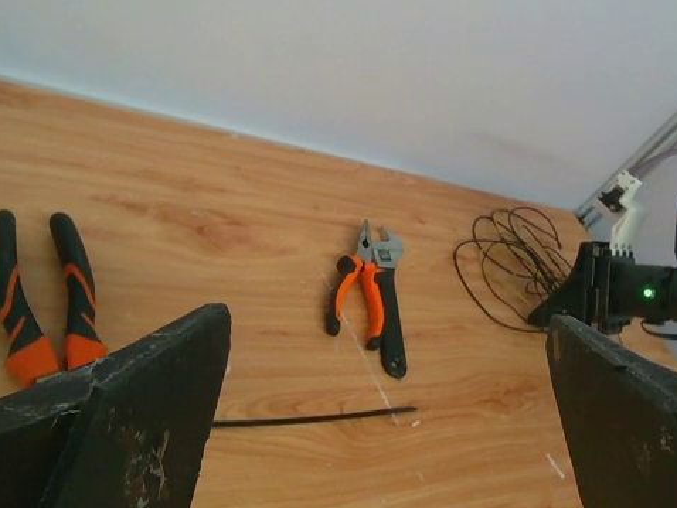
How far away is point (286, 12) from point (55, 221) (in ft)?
0.983

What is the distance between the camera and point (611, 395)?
0.100 m

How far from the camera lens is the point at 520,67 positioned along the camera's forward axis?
27.18 inches

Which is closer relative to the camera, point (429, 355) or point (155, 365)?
point (155, 365)

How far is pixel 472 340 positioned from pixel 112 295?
0.351 m

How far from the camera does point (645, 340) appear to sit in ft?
2.495

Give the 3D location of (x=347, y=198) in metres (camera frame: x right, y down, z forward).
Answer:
(0.012, -0.064, 0.644)

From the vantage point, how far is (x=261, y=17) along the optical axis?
55.4cm

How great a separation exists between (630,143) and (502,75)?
13.36 inches

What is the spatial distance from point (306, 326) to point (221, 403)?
0.364 feet

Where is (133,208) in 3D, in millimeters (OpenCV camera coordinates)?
(-172, -38, 484)

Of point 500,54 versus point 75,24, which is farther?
point 500,54

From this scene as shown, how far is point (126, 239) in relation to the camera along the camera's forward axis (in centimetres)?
45.8

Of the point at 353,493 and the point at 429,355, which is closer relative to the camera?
the point at 353,493

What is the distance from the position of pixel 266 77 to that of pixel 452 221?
0.971 ft

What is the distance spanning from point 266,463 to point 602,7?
64.3 centimetres

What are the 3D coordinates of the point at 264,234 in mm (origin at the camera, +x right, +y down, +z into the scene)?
(-70, -19, 539)

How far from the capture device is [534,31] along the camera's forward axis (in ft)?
2.142

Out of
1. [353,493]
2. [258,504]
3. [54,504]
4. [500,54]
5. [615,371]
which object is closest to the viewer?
[54,504]

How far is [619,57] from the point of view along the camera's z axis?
722 mm

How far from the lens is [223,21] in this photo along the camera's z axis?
0.547 metres

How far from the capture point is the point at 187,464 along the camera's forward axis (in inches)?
4.93

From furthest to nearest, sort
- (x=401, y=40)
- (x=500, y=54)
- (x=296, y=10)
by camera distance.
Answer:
(x=500, y=54) → (x=401, y=40) → (x=296, y=10)
